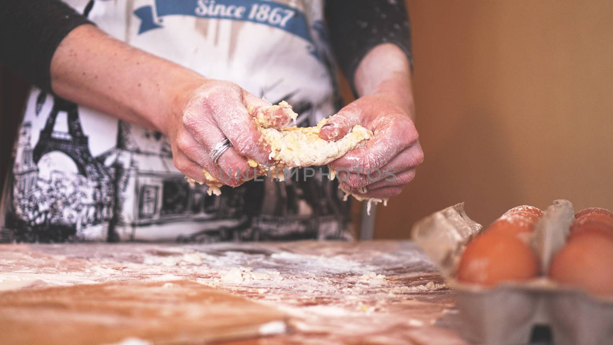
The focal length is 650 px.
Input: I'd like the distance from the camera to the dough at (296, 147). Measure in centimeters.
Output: 55.3
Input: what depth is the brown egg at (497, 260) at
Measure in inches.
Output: 15.3
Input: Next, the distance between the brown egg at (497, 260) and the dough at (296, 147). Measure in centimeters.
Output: 21.9
